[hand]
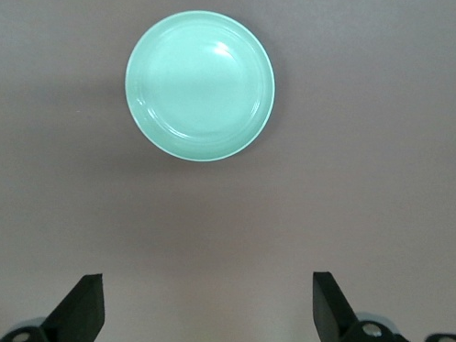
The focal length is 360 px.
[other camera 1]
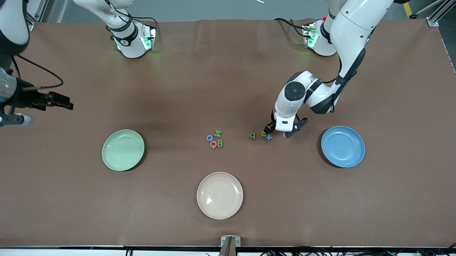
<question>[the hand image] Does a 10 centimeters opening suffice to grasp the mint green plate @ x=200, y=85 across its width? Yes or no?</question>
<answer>no</answer>
